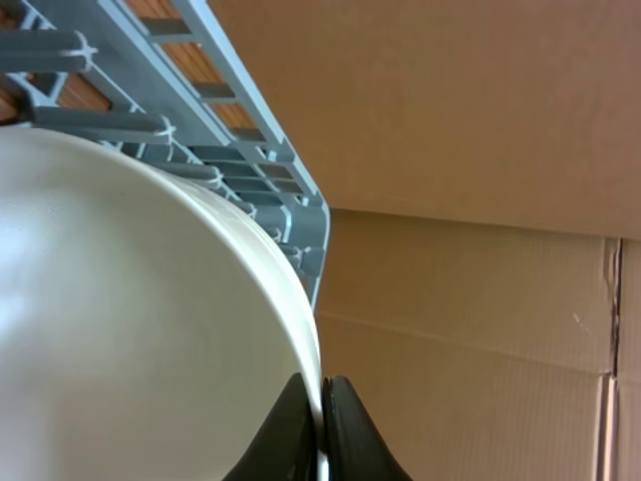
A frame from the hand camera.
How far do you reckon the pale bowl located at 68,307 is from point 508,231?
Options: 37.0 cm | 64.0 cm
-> 64.0 cm
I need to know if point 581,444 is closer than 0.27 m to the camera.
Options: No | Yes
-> No
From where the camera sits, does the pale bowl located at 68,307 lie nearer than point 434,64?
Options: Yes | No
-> Yes
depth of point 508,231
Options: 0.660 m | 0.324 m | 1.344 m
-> 0.660 m
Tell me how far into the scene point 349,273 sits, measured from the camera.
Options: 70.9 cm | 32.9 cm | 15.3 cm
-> 70.9 cm
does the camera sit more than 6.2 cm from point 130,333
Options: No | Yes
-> Yes
